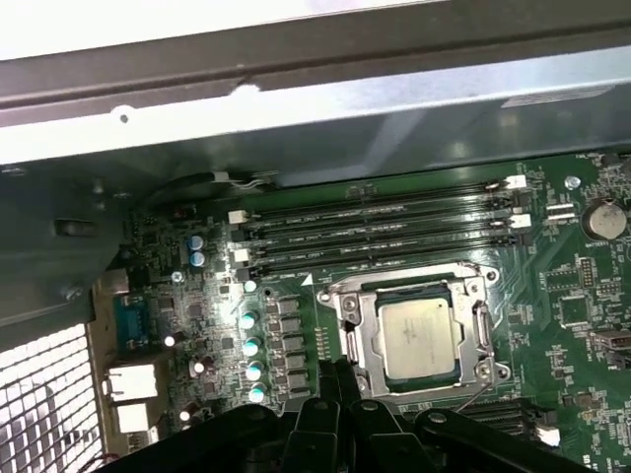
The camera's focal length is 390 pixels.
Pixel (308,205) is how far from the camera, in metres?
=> 0.220 m
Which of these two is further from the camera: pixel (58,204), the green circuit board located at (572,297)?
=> the green circuit board located at (572,297)
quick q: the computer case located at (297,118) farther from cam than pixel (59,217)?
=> no
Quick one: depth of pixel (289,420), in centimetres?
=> 11.2 cm
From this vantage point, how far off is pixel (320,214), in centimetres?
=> 22.0 cm
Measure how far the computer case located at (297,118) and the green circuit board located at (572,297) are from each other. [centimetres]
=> 21.7 cm
